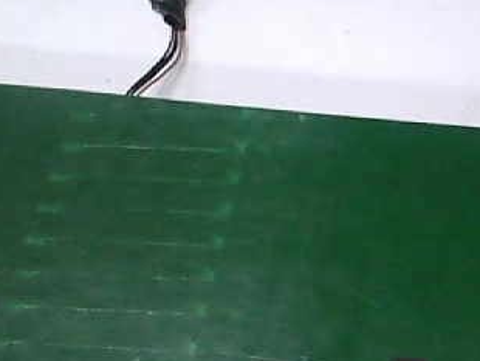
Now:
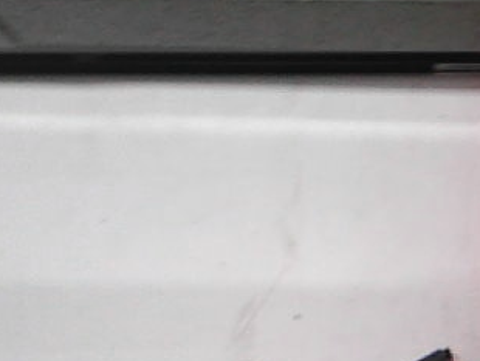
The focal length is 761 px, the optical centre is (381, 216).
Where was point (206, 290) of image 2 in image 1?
[436, 86]
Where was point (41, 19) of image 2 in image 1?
out of view
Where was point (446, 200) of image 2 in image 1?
out of view
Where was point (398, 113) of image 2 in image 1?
out of view
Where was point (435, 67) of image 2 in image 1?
out of view
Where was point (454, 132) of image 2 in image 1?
out of view
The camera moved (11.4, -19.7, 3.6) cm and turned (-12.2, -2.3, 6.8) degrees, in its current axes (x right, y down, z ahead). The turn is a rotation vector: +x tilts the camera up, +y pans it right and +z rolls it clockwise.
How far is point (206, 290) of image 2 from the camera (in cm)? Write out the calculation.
Match in image 1: (436, 86)
Lens distortion: small
With the camera's turn undone = (436, 86) rotated by (12.2, 2.3, -6.8) degrees = (444, -98)
Parallax in y = -98 - 290 = -388 px
Pixels from centre = -98 - 216 = -314 px
Depth = (focal length * move down - pixels from centre * move ahead) / parallax = (761 * (-19.7) - (-314) * 3.6) / (-388) = (-14991.7 - (-1130.4)) / (-388) = -13861.3 / (-388) = 35.7 cm
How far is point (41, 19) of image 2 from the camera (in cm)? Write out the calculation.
Match in image 1: out of view, so can't triangulate
Depth: about 31.0 cm
